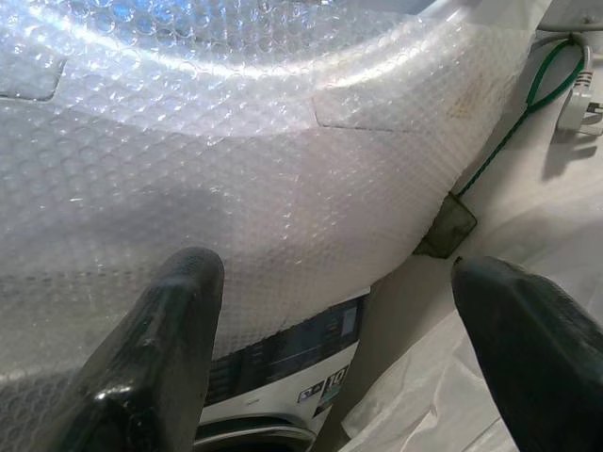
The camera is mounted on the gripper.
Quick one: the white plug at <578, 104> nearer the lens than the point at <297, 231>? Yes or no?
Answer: no
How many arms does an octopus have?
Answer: Eight arms
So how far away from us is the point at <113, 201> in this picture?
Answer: 8.2 in
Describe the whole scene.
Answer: Clear bubble wrap fills much of the view, hanging over a white appliance with a dark control panel and a round door. On the right are a pale plug, a green cord with a small dark tag-like piece, and some crumpled white plastic. Two dark gripper fingers reach in from the bottom corners.
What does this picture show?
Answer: A close view of a large sheet of bubble wrap between two dark gripper fingers, with part of a white front-loading appliance below it.
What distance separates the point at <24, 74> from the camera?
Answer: 6.4 in
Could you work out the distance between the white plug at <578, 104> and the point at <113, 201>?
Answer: 16.5 in
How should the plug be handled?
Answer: Hold it by its body rather than pulling on the cord, and keep it dry.
